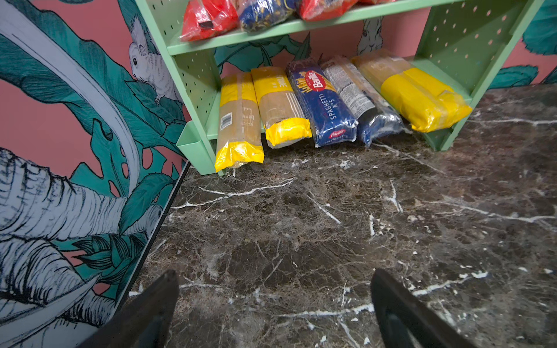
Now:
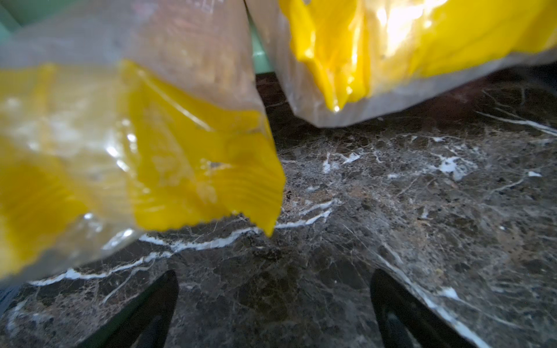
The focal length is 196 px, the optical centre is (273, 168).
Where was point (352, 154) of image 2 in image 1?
[305, 159]
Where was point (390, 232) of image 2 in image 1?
[313, 187]
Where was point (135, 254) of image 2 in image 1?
[213, 197]
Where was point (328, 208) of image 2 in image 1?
[291, 180]
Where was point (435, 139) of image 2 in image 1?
[342, 153]
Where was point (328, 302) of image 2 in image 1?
[286, 208]
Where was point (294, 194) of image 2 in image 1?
[278, 175]
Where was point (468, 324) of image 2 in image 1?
[330, 212]
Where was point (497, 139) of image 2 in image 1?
[368, 153]
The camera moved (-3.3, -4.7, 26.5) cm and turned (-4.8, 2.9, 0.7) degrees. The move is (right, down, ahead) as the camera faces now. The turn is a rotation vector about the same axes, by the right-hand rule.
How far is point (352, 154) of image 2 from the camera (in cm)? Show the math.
In image 1: (305, 159)
Lens distortion: small
Corrected for the turn = (305, 159) rotated by (4.8, -2.9, -0.7) degrees = (295, 142)
Disparity in x = 295 - 352 = -57 px
Pixels from centre = 295 - 273 = 22 px
Depth = (focal length * move right - pixels from centre * move ahead) / disparity = (196 * (-3.3) - 22 * 26.5) / (-57) = (-646.8 - 583) / (-57) = -1229.8 / (-57) = 21.6 cm
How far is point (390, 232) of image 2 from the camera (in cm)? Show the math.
In image 1: (313, 187)
Lens distortion: small
Corrected for the turn = (313, 187) rotated by (4.8, -2.9, -0.7) degrees = (303, 170)
Disparity in x = 303 - 390 = -87 px
Pixels from centre = 303 - 273 = 30 px
Depth = (focal length * move right - pixels from centre * move ahead) / disparity = (196 * (-3.3) - 30 * 26.5) / (-87) = (-646.8 - 795) / (-87) = -1441.8 / (-87) = 16.6 cm
